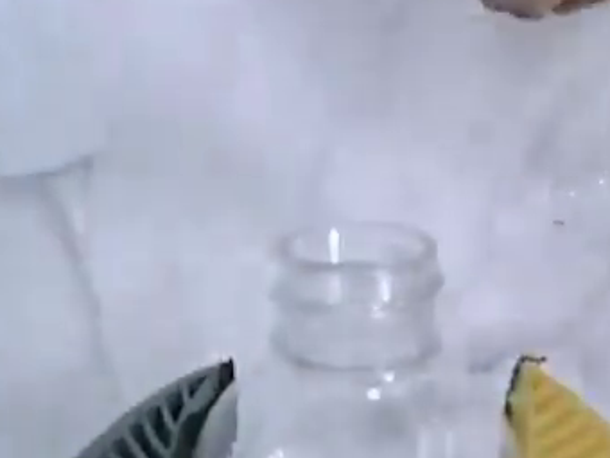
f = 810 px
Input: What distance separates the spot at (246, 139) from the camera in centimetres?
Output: 17.7
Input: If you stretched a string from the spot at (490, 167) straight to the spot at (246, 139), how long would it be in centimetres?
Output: 5.4
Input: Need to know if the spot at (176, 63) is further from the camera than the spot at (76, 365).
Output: nope
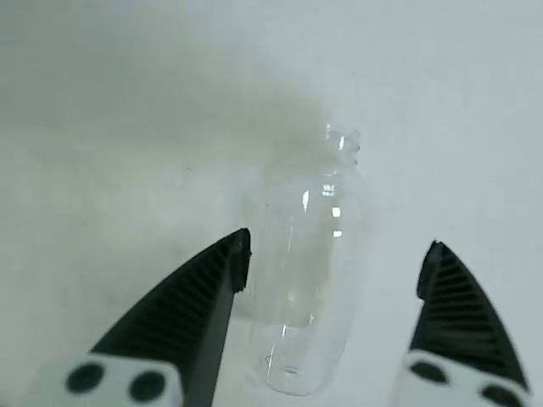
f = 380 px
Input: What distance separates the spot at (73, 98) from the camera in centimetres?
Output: 15.7
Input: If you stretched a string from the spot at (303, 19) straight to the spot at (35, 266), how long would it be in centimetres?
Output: 16.2
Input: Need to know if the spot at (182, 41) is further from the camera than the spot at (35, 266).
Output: nope
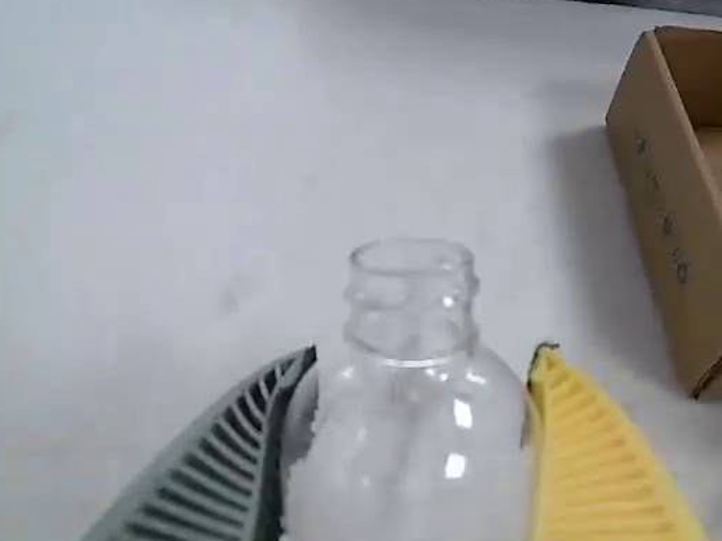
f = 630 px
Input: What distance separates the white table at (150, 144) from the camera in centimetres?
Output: 33.4
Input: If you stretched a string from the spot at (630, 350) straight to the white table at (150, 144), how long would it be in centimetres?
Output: 25.3
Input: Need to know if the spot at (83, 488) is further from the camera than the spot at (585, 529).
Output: yep
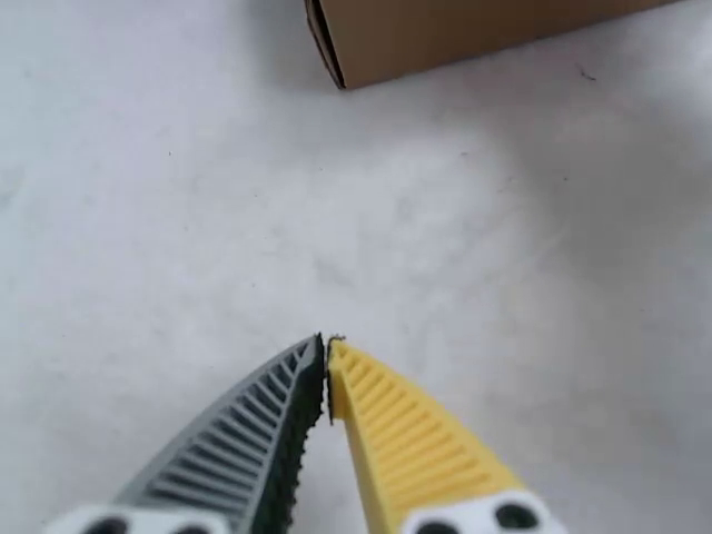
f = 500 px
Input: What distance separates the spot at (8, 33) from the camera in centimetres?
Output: 26.9
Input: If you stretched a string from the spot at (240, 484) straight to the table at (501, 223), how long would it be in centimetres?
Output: 12.4
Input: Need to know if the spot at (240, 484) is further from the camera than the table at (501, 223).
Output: nope
